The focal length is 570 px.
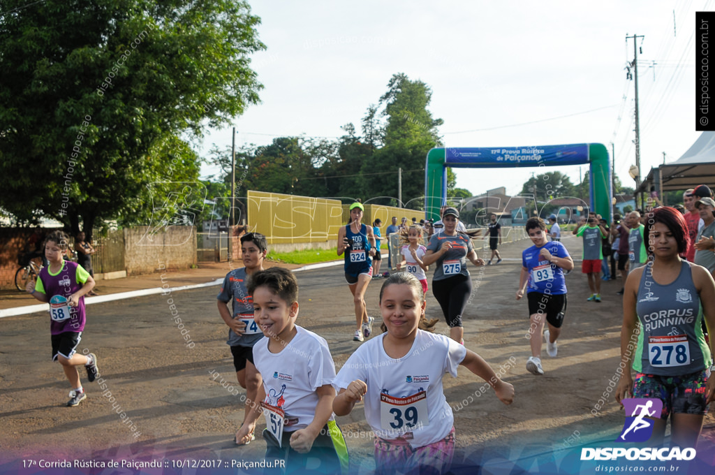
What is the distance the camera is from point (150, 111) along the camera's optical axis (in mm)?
13406

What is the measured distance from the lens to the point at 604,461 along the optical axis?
3.84m

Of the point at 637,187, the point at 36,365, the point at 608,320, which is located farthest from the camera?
the point at 637,187

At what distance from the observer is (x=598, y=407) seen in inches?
204

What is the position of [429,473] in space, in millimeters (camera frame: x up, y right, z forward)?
(-1035, 317, 2510)

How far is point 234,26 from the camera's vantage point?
16297 mm

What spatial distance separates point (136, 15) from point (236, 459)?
1216cm

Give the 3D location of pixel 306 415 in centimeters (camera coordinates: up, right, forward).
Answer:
(-89, -25, 284)

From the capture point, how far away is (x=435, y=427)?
2648 mm

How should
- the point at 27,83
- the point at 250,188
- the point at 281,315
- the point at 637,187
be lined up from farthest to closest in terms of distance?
1. the point at 250,188
2. the point at 637,187
3. the point at 27,83
4. the point at 281,315

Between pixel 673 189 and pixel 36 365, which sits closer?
pixel 36 365

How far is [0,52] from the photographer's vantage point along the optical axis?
41.1ft

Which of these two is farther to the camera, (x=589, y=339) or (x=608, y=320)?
(x=608, y=320)

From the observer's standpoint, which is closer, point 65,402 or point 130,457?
point 130,457

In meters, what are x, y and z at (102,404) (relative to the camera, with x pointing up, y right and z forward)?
(-1.60, -2.43, 5.46)

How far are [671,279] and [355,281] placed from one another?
18.4ft

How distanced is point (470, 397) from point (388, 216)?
37.0m

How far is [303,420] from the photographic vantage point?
111 inches

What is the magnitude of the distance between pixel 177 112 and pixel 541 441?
1229 centimetres

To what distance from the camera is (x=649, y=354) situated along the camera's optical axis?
3377 millimetres

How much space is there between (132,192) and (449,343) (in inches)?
538

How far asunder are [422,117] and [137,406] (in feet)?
126

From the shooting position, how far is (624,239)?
14391 mm
